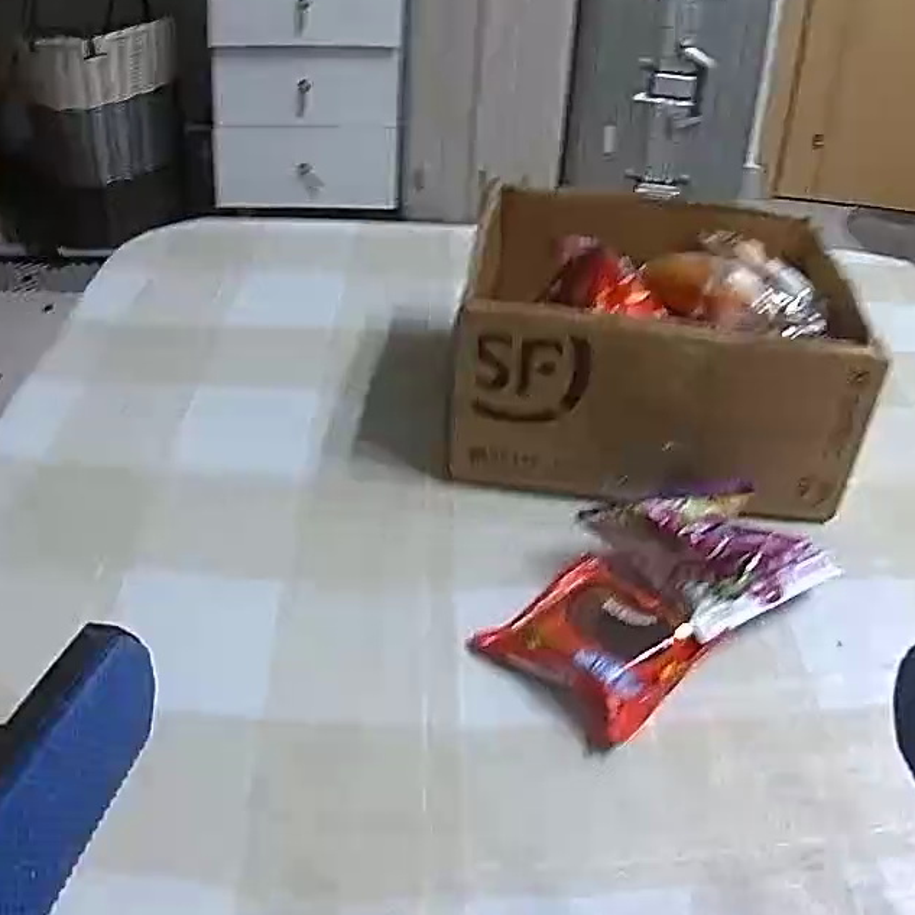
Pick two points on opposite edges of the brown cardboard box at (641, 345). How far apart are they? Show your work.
True size ≈ 24.9 cm
Endpoints: (452, 325), (888, 373)
Apparent size = √((888 − 452)² + (373 − 325)²) = 439 px
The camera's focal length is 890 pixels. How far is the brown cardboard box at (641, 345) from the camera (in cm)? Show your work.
Distance from the camera = focal length × true size / apparent size = 890 × 24.9 / 439 = 50.5 cm
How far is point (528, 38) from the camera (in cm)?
172.9
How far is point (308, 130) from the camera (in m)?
1.837
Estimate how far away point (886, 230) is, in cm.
244.6
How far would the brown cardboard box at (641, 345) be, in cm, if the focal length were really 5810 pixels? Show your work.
Distance from the camera = focal length × true size / apparent size = 5810 × 24.9 / 439 = 329.5 cm
